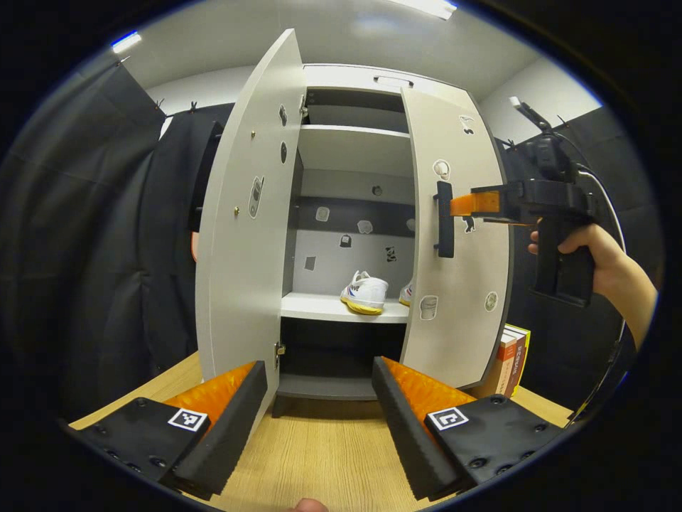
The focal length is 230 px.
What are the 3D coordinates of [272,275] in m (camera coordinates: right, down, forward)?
(-0.101, 0.033, 0.324)

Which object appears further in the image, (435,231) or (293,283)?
(293,283)

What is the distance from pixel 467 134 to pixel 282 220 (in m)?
0.49

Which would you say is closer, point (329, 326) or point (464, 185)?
point (464, 185)

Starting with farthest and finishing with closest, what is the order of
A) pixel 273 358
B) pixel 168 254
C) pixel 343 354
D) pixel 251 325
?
pixel 168 254 > pixel 343 354 > pixel 273 358 > pixel 251 325

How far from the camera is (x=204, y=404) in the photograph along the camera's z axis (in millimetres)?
71

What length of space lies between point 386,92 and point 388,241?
48.9 centimetres

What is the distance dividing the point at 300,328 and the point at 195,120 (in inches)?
48.30

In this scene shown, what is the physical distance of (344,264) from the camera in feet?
2.20

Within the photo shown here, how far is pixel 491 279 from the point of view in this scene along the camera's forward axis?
382 millimetres

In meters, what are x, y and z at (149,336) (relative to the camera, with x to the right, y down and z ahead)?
(-0.778, 0.377, 0.630)

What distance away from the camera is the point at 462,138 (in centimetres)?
40.7

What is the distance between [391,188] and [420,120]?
0.931ft

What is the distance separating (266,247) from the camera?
287mm

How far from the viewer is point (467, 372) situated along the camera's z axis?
1.213 feet

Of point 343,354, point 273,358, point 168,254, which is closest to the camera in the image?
point 273,358

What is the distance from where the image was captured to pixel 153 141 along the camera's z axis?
2.105 ft

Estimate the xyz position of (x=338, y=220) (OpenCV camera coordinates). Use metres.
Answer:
(-0.006, -0.120, 0.663)

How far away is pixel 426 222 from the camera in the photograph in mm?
376

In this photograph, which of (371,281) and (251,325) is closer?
(251,325)

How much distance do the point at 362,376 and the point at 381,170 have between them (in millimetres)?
637

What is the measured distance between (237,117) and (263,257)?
0.617 ft

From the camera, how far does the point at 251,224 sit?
0.22 meters
